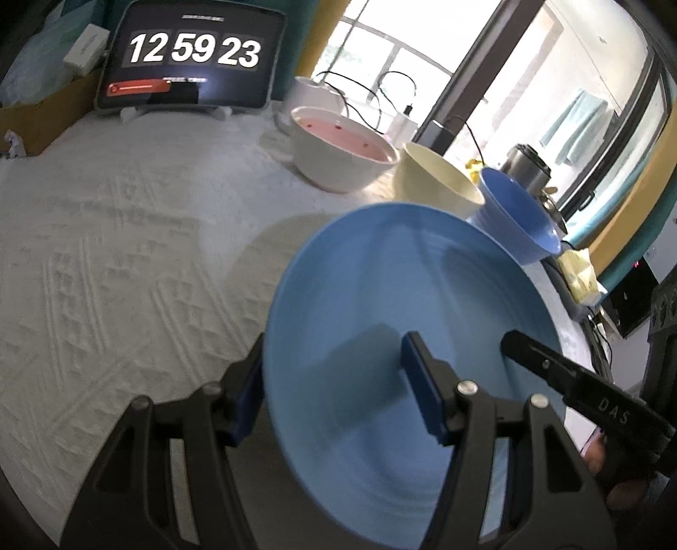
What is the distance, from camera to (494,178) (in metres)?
0.332

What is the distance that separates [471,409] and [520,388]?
4.58 inches

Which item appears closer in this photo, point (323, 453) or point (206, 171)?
point (323, 453)

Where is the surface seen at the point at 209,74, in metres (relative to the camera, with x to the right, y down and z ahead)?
(-0.167, -0.261, 0.234)

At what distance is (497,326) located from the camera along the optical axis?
0.519ft

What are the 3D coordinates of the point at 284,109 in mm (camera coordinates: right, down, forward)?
(-76, -240, 322)

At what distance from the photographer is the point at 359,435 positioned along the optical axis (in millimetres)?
99

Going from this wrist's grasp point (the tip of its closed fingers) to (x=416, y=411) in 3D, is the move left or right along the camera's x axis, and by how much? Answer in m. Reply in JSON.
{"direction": "right", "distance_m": 0.040}

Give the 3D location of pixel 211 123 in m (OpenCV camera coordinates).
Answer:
(-0.153, -0.183, 0.252)

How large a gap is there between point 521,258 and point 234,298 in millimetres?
332

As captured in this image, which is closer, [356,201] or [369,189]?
[356,201]

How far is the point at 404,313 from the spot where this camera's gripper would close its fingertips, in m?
0.046

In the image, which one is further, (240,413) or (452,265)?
(452,265)

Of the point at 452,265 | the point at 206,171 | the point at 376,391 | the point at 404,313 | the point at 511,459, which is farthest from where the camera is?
the point at 206,171

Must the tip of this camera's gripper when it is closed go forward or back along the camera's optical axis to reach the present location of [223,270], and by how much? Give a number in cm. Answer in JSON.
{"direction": "forward", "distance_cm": 1.9}

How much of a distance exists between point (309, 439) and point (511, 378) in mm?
143

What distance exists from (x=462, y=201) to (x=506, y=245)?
0.331 feet

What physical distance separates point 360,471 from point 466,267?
153mm

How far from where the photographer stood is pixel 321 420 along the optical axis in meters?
0.096

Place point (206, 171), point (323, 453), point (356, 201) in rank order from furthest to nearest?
point (356, 201)
point (206, 171)
point (323, 453)

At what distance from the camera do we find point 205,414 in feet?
0.206

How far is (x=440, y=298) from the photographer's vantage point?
0.163m

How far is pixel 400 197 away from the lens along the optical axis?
279 mm

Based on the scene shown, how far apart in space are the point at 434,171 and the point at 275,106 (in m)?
0.269

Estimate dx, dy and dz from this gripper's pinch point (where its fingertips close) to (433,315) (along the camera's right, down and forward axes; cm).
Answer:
(6.1, -0.8, 2.5)

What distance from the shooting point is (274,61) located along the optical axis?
27.2 cm

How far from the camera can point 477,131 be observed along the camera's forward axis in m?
1.819
